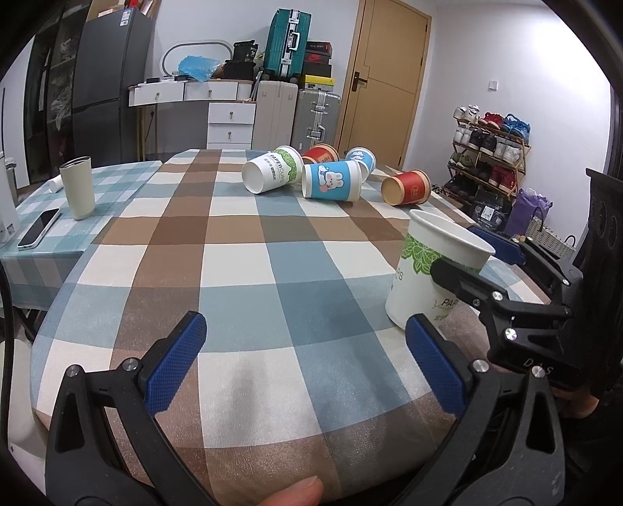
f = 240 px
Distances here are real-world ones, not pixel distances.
line length pixel (127, 115) to pixel (180, 138) - 0.59 meters
camera depth of pixel (188, 110) - 1.68 meters
pixel (127, 115) depth estimate - 1.28 meters
farthest of pixel (497, 222) and pixel (210, 217) - pixel (497, 222)
distance between pixel (398, 373) and pixel (210, 217) - 0.26 meters
